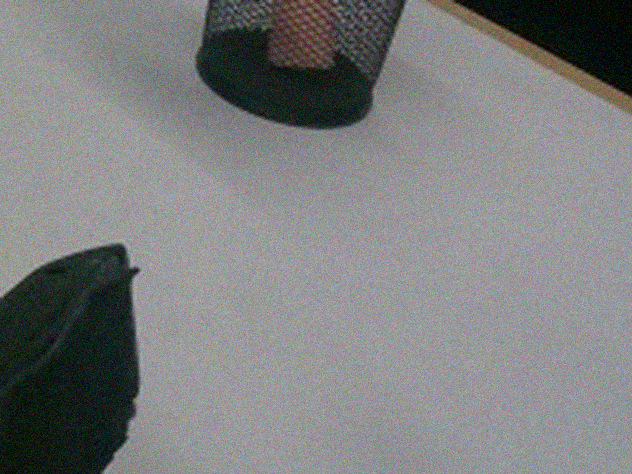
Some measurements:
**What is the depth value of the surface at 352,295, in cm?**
21.9

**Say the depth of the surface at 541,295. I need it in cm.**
24.4

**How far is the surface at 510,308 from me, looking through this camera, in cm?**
23.3

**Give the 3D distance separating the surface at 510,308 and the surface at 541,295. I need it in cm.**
1.9

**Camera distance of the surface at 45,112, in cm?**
25.4

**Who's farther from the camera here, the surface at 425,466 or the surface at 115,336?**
surface at 425,466

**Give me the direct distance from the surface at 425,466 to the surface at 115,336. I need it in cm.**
11.3

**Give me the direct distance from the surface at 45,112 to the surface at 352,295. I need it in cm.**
13.2

